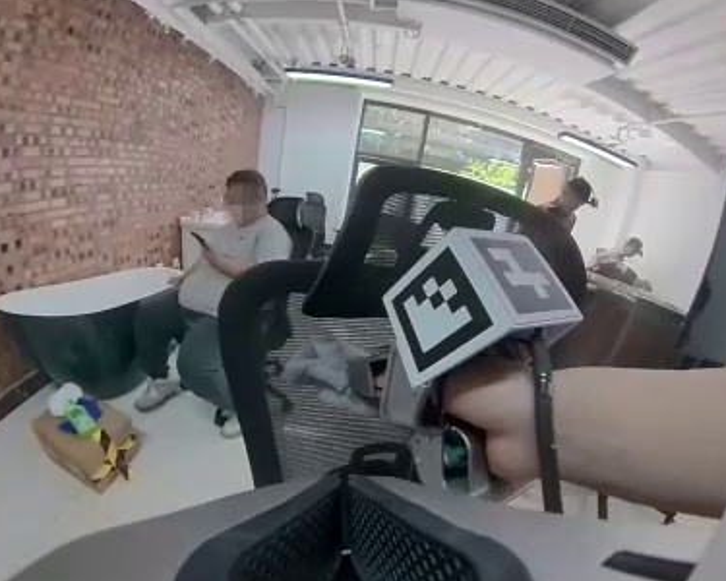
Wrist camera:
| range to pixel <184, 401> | 134.5 centimeters. |
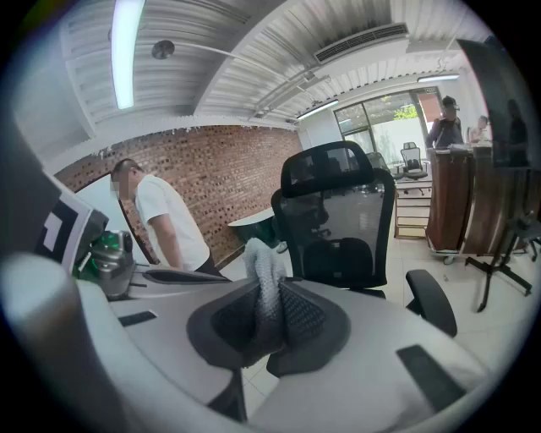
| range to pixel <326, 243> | 50.0 centimeters. |
